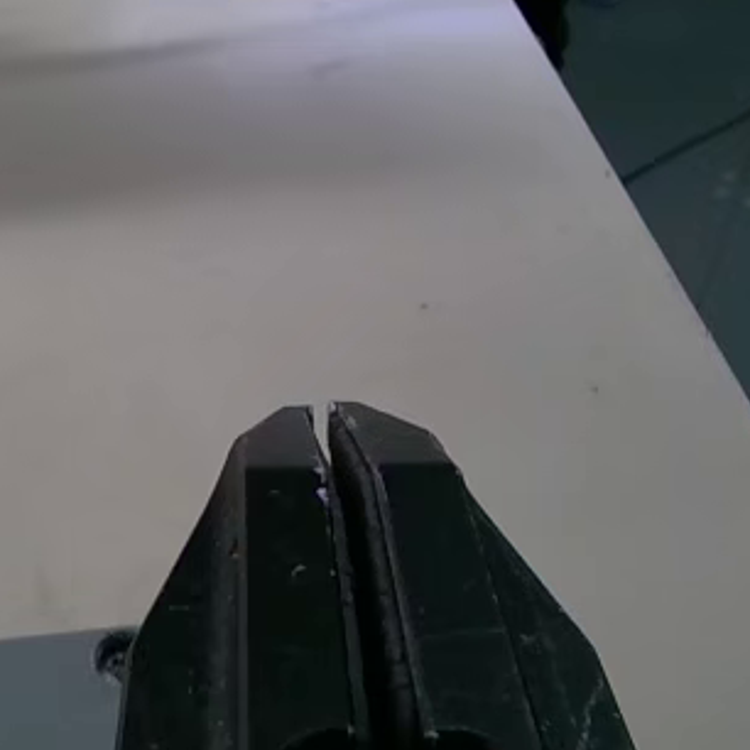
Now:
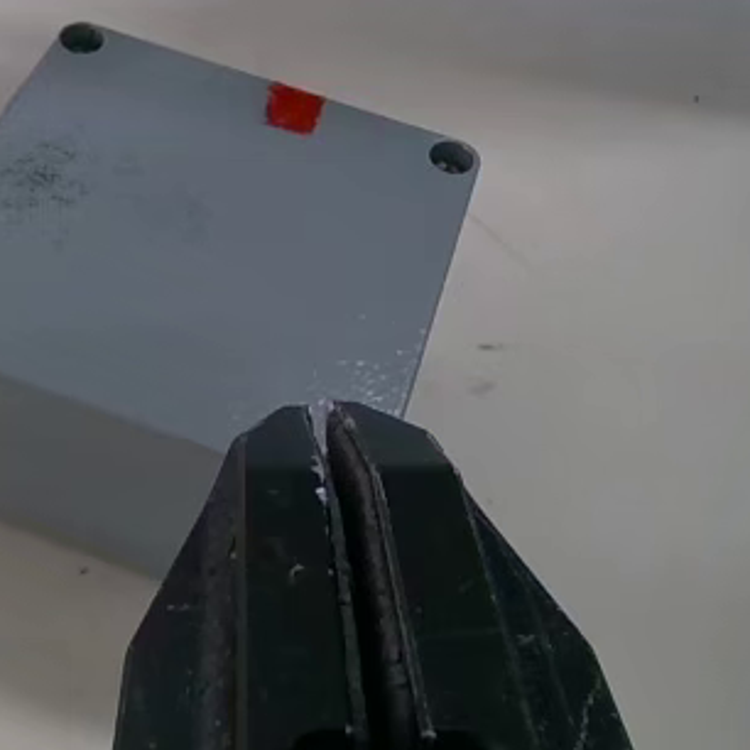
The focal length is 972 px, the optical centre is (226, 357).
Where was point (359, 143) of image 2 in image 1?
[27, 650]
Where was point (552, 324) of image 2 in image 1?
hidden
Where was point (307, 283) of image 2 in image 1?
out of view
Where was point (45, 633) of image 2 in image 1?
out of view
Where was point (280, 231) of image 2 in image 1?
out of view
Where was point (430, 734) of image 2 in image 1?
on the gripper
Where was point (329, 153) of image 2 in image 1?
out of view
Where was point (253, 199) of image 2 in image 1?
out of view
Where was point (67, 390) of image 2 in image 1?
out of view
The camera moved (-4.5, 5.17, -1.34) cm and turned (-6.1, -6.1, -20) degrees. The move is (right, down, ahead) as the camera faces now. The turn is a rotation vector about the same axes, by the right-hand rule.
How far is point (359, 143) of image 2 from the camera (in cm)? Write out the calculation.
In image 1: (27, 650)
Lens distortion: small
Corrected for the turn = (27, 650) rotated by (6.1, 6.1, 20) degrees = (68, 474)
Shift in y = 474 - 143 = 331 px
Pixels from centre = 474 - 357 = 117 px
Depth = (focal length · move down - pixels from centre · move ahead) / shift = (972 · 5.17 - 117 · (-1.34)) / 331 = (5025.24 - (-156.78)) / 331 = 5182.02 / 331 = 15.7 cm
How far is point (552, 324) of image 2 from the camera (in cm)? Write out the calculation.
In image 1: hidden, so can't triangulate
Depth ≈ 20.7 cm
